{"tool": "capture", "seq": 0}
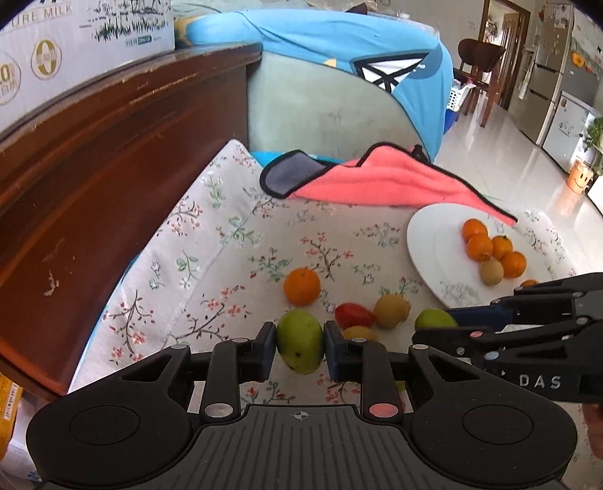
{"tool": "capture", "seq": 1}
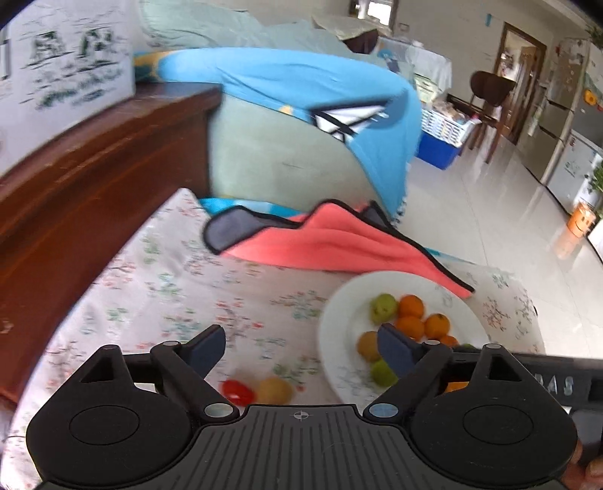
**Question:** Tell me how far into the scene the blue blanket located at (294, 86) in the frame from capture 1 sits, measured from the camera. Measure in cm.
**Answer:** about 32.1 cm

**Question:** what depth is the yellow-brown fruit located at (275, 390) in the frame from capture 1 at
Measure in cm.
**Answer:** about 20.7 cm

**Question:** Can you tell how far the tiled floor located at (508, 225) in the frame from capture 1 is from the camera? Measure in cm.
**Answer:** about 120.9 cm

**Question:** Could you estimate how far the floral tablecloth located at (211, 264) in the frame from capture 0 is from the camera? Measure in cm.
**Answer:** about 25.5 cm

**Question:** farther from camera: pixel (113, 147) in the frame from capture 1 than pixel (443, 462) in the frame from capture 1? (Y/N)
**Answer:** Y

